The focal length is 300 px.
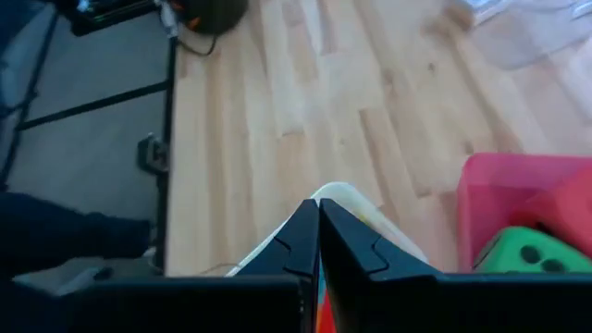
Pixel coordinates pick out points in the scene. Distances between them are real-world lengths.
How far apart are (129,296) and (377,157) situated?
0.416 meters

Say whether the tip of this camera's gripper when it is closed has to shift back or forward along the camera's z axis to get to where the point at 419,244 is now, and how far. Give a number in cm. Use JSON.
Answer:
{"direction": "forward", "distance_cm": 25.8}

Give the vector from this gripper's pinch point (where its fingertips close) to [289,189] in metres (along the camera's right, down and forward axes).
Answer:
(-0.018, 0.016, 0.327)

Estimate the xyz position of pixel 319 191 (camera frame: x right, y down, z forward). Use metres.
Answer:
(0.034, 0.035, 0.406)

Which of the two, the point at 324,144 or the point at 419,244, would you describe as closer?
the point at 419,244

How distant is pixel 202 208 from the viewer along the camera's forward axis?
45.5 centimetres

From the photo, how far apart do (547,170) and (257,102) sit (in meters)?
0.417

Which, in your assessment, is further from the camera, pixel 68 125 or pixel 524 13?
pixel 68 125

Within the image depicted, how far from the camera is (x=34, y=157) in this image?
5.838ft

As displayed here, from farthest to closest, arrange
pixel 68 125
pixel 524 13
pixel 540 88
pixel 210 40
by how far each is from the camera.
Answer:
1. pixel 68 125
2. pixel 210 40
3. pixel 524 13
4. pixel 540 88

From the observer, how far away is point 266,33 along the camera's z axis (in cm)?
57.8

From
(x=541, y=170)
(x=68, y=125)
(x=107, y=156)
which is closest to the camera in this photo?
(x=541, y=170)

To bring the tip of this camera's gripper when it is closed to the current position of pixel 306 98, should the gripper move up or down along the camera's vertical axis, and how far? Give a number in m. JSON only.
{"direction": "up", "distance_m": 0.128}

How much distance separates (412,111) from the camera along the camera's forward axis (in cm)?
44.4

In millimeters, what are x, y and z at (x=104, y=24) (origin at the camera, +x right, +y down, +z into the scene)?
(-462, -342, 725)

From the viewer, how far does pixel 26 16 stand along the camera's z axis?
2503mm

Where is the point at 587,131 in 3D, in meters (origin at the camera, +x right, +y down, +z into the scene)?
(0.370, -0.042, 0.376)

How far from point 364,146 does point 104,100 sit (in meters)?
1.890

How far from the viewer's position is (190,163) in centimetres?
49.4

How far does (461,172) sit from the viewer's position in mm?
392

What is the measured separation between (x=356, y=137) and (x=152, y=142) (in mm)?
315

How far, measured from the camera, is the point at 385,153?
426 mm

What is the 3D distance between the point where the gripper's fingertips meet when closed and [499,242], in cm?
26.9

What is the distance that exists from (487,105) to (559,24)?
0.591 feet

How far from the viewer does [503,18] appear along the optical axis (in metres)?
0.473

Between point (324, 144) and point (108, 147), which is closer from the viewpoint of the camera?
point (324, 144)

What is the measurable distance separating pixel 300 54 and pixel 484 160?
33.9 cm
